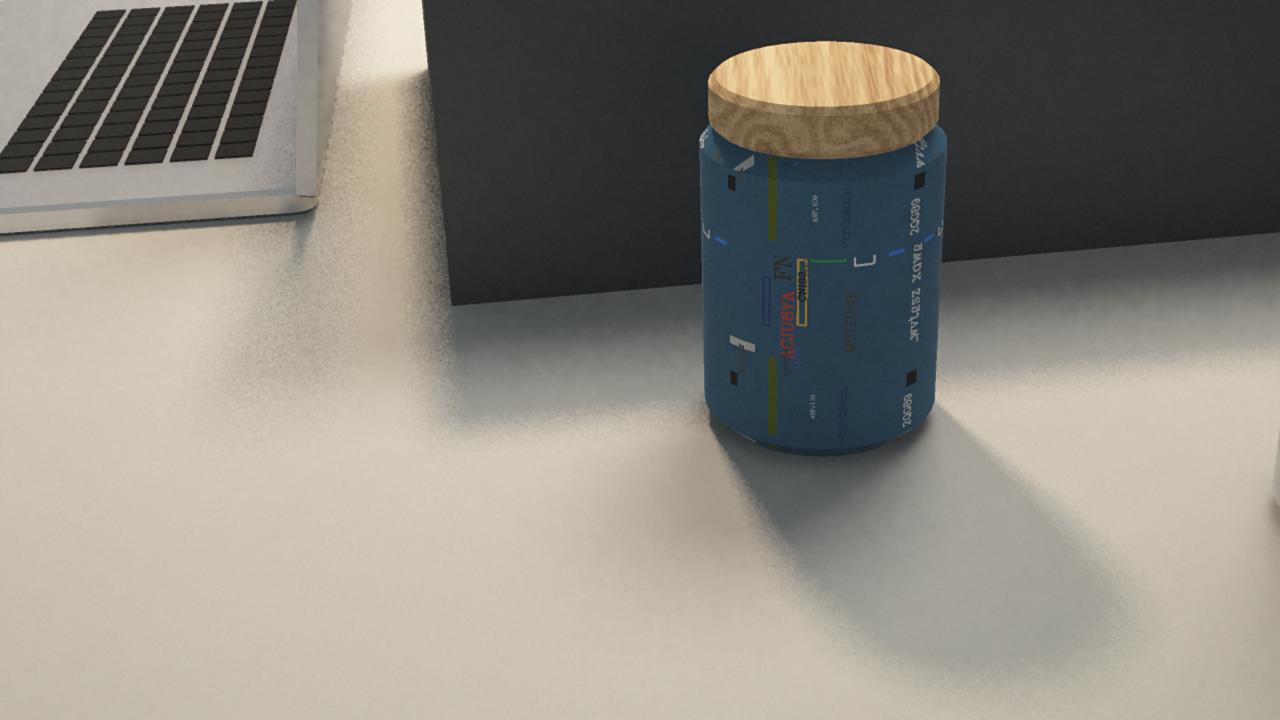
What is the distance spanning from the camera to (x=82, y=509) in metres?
0.500

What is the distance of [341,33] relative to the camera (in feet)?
2.890

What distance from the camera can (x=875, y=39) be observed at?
0.597 m

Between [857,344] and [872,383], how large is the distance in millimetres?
14

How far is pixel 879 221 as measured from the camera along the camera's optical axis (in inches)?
18.71

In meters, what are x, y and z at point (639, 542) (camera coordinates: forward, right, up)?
(0.474, 0.000, -0.051)

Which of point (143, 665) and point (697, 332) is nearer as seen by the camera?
point (143, 665)

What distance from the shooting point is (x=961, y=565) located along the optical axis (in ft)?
1.504

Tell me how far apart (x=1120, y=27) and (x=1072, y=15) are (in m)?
0.019

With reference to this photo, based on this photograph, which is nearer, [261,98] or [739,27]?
[739,27]

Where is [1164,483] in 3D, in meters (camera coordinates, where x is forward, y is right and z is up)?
(0.493, 0.151, -0.036)

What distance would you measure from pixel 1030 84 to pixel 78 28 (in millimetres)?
554

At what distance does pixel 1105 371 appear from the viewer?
0.556m

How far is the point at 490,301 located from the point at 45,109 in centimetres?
30.4

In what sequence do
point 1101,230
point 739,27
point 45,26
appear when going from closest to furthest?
point 739,27 < point 1101,230 < point 45,26

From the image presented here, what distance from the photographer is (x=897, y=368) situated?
500 millimetres

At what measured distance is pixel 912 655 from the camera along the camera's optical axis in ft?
1.391

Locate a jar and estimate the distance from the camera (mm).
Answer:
(822, 245), 476 mm
